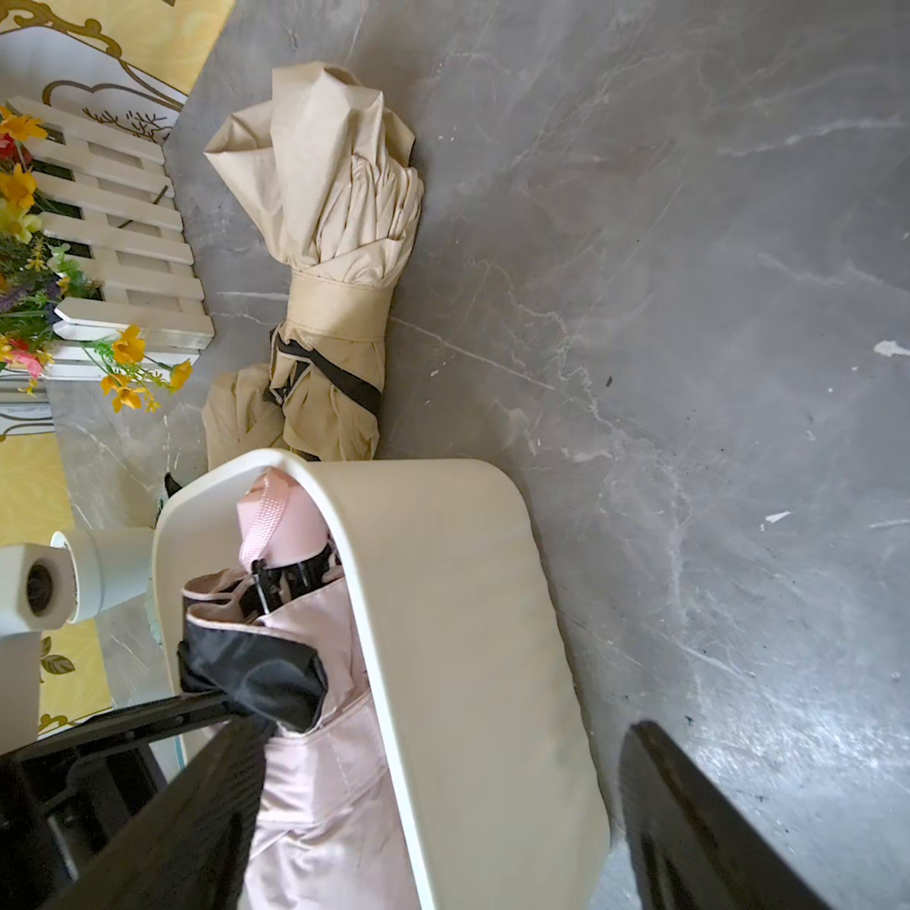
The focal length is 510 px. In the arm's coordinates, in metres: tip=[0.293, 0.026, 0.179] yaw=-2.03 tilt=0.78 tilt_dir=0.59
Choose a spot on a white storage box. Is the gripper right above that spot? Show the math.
White storage box: pixel (494, 775)
Spot straight below the gripper: (692, 548)
Error right in the picture ≈ -0.040 m
Error up in the picture ≈ -0.070 m
Picture right, in the arm's axes = (cos(yaw), sin(yaw)) = (cos(-2.03), sin(-2.03)) = (-0.443, -0.896)
Picture up, in the arm's axes = (-sin(yaw), cos(yaw)) = (0.896, -0.443)
Move = error right × picture right + error up × picture up = -0.040 × (-0.443, -0.896) + (-0.070) × (0.896, -0.443) = (-0.045, 0.067) m
Target = tip + move = (0.293, 0.026) + (-0.045, 0.067) = (0.248, 0.093) m
Length of the move = √((-0.045)² + 0.067²) = 0.081 m
Lined up (within 0.02 m)? 0.081 ≥ 0.02, so no
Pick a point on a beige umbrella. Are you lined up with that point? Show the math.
Beige umbrella: pixel (312, 156)
Spot straight below the gripper: (692, 548)
Error right in the picture ≈ -0.158 m
Error up in the picture ≈ 0.169 m
Picture right, in the arm's axes = (cos(yaw), sin(yaw)) = (cos(-2.03), sin(-2.03)) = (-0.443, -0.896)
Picture up, in the arm's axes = (-sin(yaw), cos(yaw)) = (0.896, -0.443)
Move = error right × picture right + error up × picture up = -0.158 × (-0.443, -0.896) + 0.169 × (0.896, -0.443) = (0.221, 0.067) m
Target = tip + move = (0.293, 0.026) + (0.221, 0.067) = (0.514, 0.093) m
Length of the move = √(0.221² + 0.067²) = 0.231 m
Lined up (within 0.02 m)? 0.231 ≥ 0.02, so no
